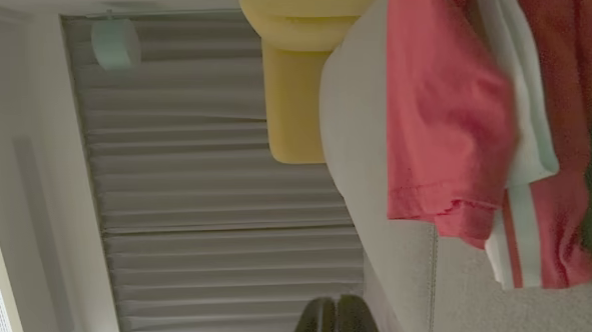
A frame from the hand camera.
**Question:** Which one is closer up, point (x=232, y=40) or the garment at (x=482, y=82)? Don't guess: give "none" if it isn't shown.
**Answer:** garment at (x=482, y=82)

